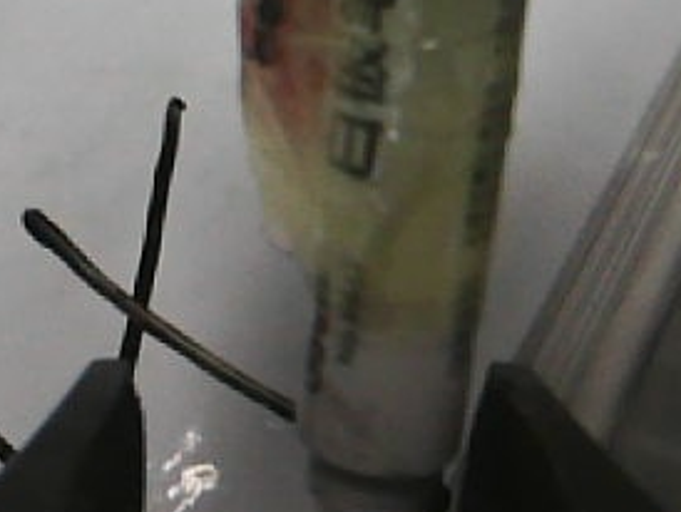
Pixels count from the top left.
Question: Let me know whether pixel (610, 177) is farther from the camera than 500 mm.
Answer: No.

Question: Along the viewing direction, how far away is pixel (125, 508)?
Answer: ~107 mm.

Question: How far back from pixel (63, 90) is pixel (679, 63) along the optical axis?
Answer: ~63 mm.

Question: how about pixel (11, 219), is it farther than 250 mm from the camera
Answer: No.

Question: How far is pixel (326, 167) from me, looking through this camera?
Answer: ~109 mm.

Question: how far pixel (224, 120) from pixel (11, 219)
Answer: ~40 mm.

